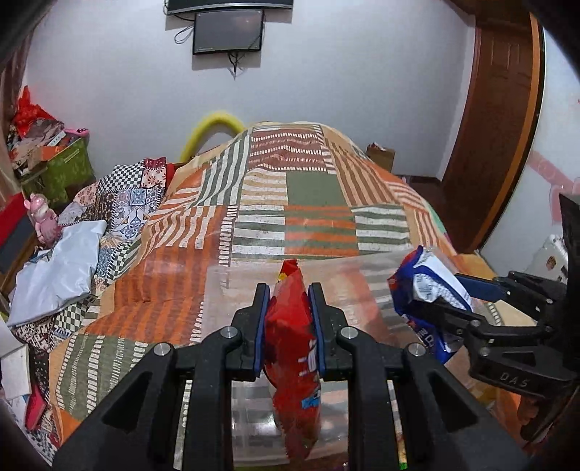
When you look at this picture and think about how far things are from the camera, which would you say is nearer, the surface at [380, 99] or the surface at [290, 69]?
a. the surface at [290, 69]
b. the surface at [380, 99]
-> a.
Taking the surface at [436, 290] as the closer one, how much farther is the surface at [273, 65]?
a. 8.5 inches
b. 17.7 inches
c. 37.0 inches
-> c.
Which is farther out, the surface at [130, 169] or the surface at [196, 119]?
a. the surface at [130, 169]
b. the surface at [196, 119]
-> b.
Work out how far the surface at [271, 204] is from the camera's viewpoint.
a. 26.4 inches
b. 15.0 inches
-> b.
